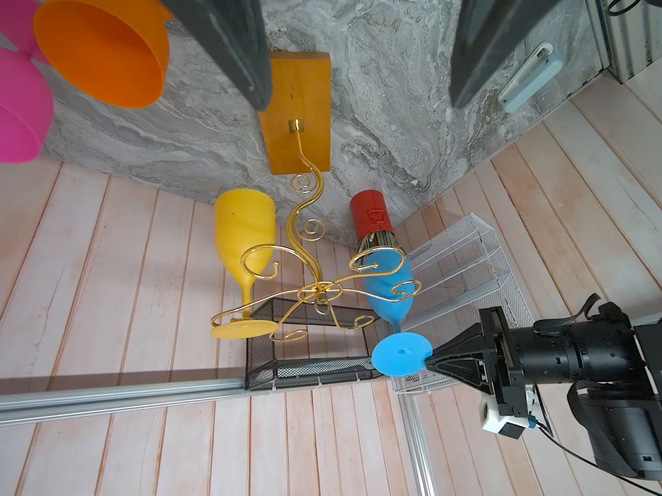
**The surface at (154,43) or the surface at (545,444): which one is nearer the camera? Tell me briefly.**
Looks like the surface at (154,43).

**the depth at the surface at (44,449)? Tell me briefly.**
Approximately 40.6 centimeters.

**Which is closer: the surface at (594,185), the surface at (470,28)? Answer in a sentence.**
The surface at (470,28) is closer to the camera.

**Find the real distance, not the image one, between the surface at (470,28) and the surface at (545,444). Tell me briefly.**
About 73.0 centimeters, straight-line.

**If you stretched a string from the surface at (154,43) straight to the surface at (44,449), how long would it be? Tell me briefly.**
Approximately 49.0 centimeters.

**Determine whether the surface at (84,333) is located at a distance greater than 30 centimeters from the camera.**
Yes

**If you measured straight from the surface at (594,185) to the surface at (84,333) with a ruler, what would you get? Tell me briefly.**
Around 96.4 centimeters.

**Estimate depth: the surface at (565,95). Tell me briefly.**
About 52.1 centimeters from the camera.

